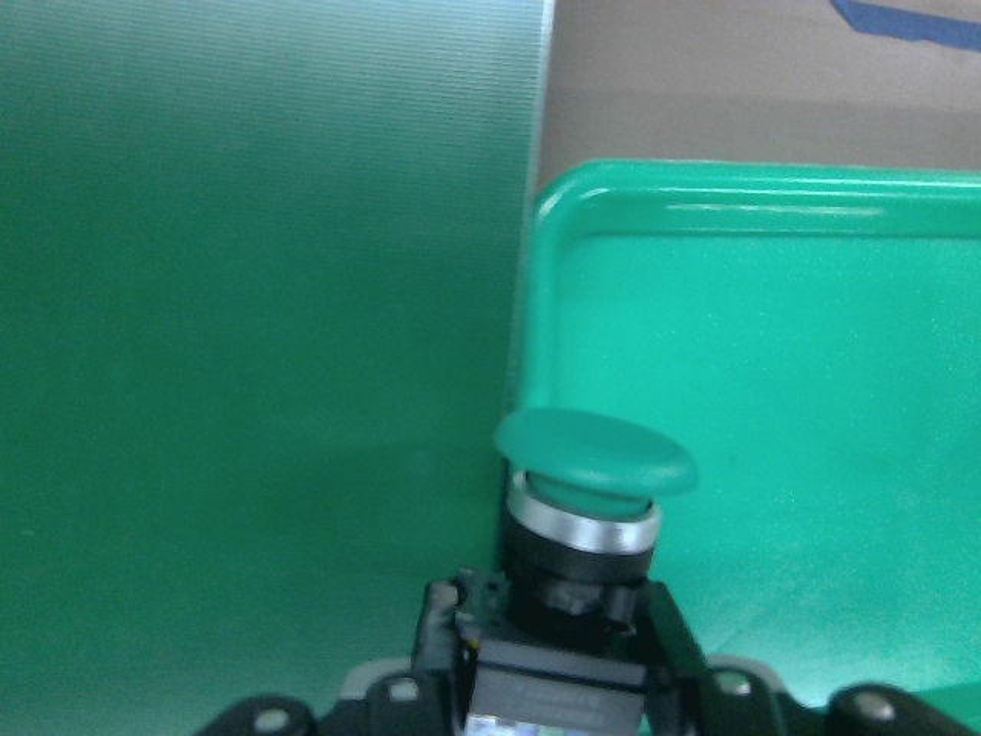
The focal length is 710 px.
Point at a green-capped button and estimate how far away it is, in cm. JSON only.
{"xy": [601, 466], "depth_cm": 14.9}
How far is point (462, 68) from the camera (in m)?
0.160
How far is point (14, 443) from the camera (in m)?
0.153
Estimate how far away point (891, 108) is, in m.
0.261
